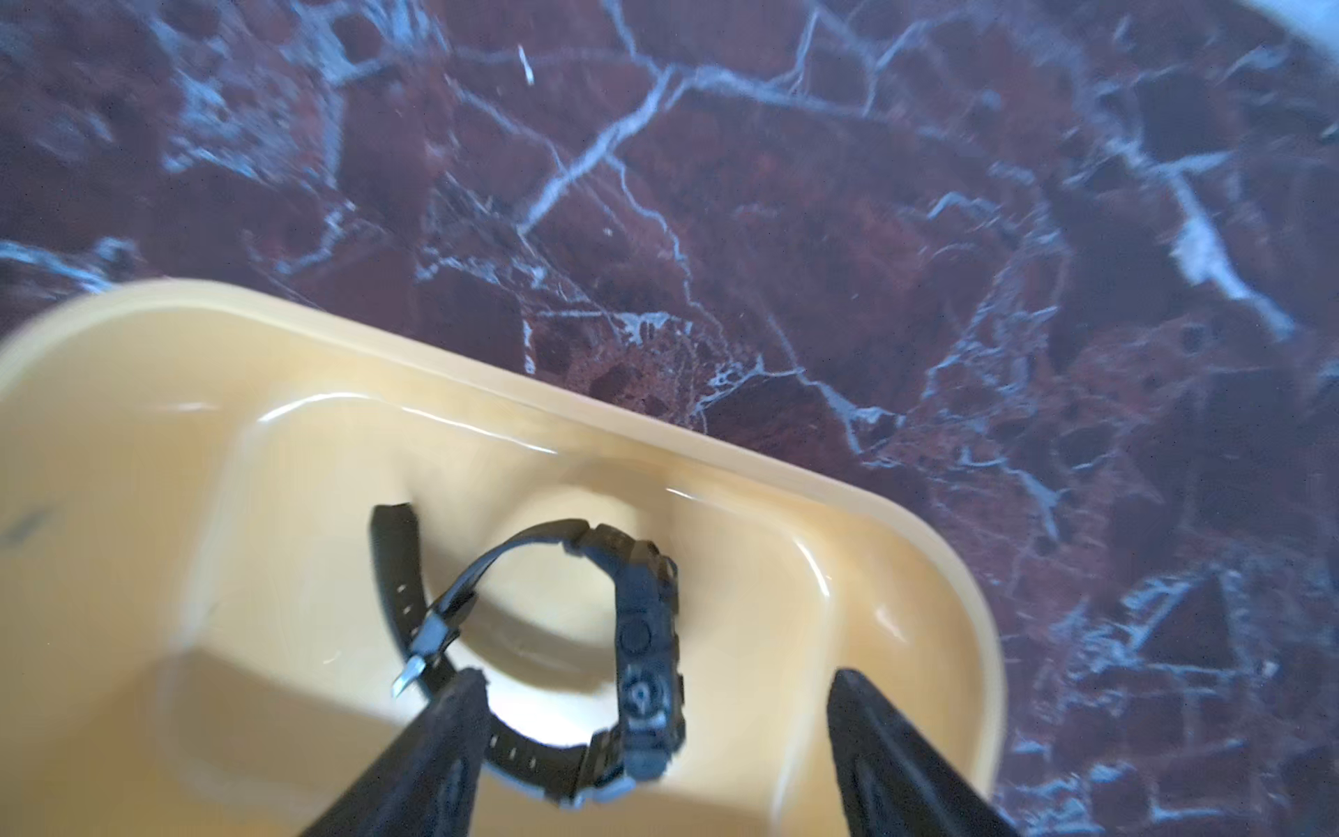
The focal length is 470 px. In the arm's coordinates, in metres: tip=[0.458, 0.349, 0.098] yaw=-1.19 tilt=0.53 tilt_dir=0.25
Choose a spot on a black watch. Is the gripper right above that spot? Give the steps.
Black watch: at (641, 638)
Going straight down, the gripper lands at: (649, 638)
Offset right in the image ≈ -0.002 m
Offset up in the image ≈ 0.001 m
Image right, in the arm's axes = (cos(yaw), sin(yaw)) = (cos(-1.19), sin(-1.19)) = (0.372, -0.928)
Image up, in the arm's axes = (-sin(yaw), cos(yaw)) = (0.928, 0.372)
Move = offset right × image right + offset up × image up = -0.002 × (0.372, -0.928) + 0.001 × (0.928, 0.372) = (0.000, 0.002) m
Goal = tip + move = (0.458, 0.349) + (0.000, 0.002) = (0.458, 0.351) m
Length of the move = √(0.000² + 0.002²) = 0.002 m
Lined up (within 0.02 m)? 0.002 < 0.02, so yes
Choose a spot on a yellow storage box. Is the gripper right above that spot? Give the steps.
Yellow storage box: at (218, 450)
Going straight down, the gripper lands at: (649, 638)
Offset right in the image ≈ -0.137 m
Offset up in the image ≈ 0.044 m
Image right, in the arm's axes = (cos(yaw), sin(yaw)) = (cos(-1.19), sin(-1.19)) = (0.372, -0.928)
Image up, in the arm's axes = (-sin(yaw), cos(yaw)) = (0.928, 0.372)
Move = offset right × image right + offset up × image up = -0.137 × (0.372, -0.928) + 0.044 × (0.928, 0.372) = (-0.010, 0.144) m
Goal = tip + move = (0.458, 0.349) + (-0.010, 0.144) = (0.448, 0.493) m
Length of the move = √((-0.010)² + 0.144²) = 0.144 m
Lined up (within 0.02 m)? 0.144 ≥ 0.02, so no
